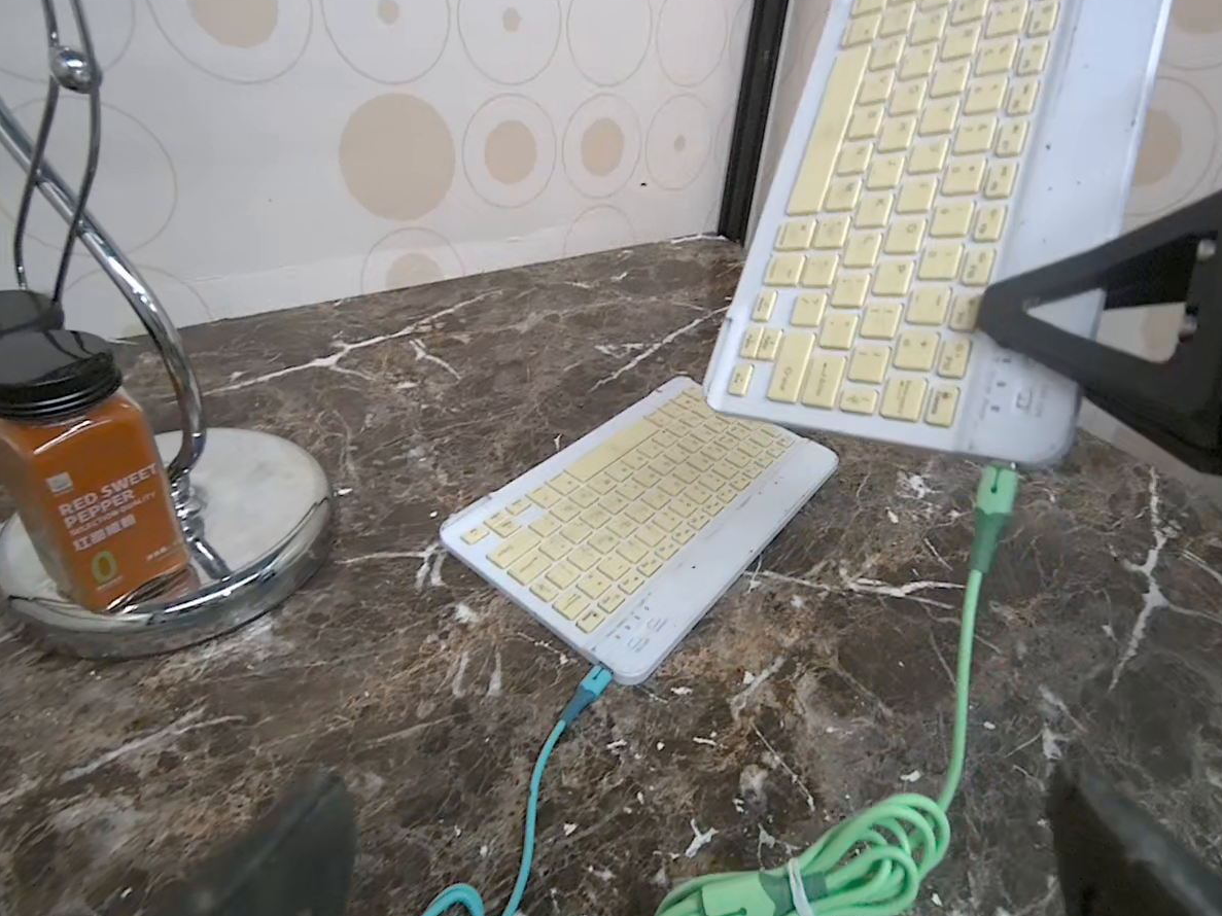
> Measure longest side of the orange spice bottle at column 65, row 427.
It measures roughly 11.3 centimeters.
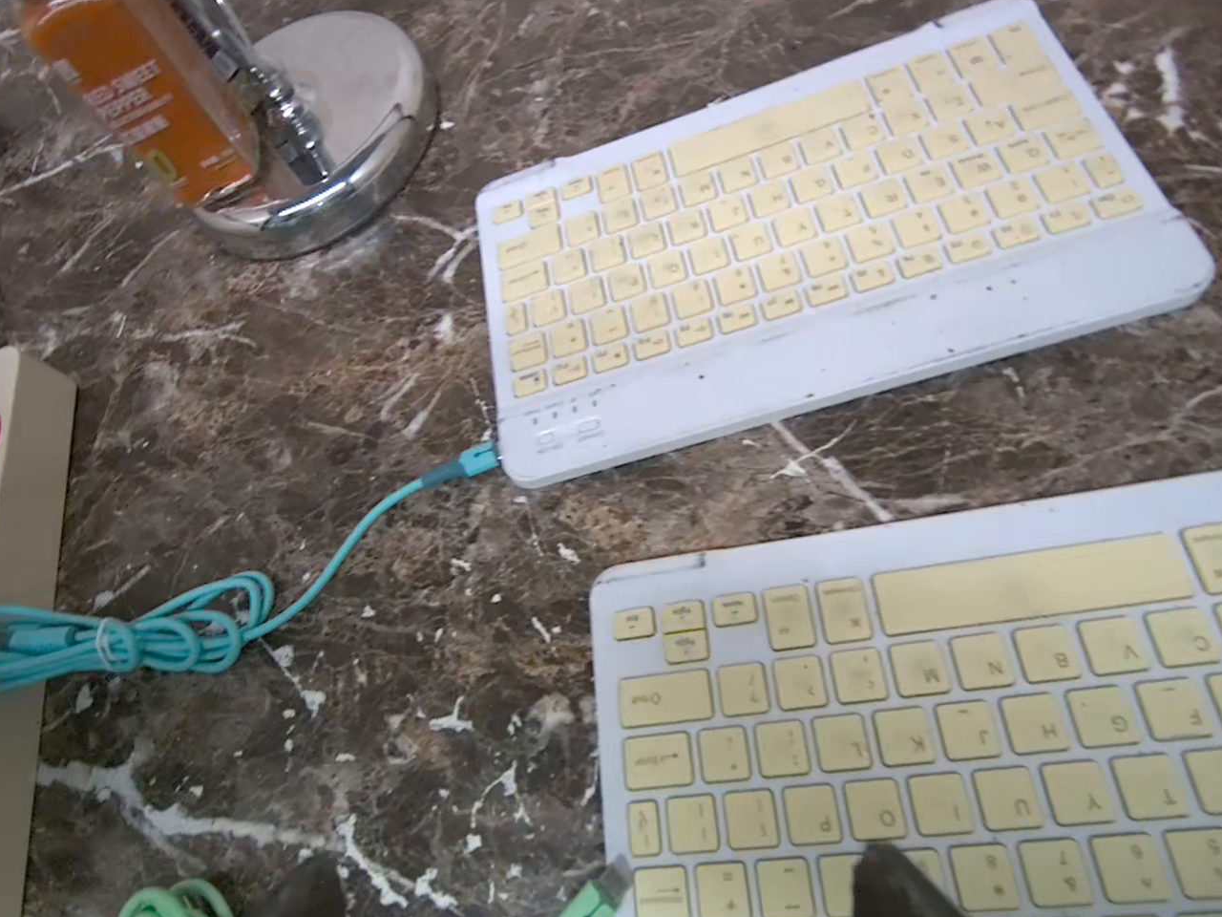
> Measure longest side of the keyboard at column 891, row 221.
It measures roughly 24.6 centimeters.
